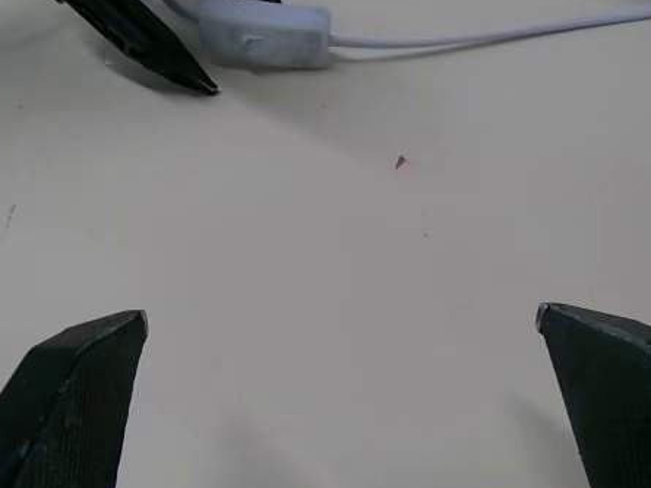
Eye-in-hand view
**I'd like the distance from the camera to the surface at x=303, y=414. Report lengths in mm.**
163mm

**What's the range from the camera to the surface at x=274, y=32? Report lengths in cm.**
26.1cm

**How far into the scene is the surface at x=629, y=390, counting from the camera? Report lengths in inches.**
3.1in

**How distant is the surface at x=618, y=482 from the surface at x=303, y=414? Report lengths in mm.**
97mm

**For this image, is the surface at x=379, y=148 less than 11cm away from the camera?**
no

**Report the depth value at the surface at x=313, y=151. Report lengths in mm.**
242mm

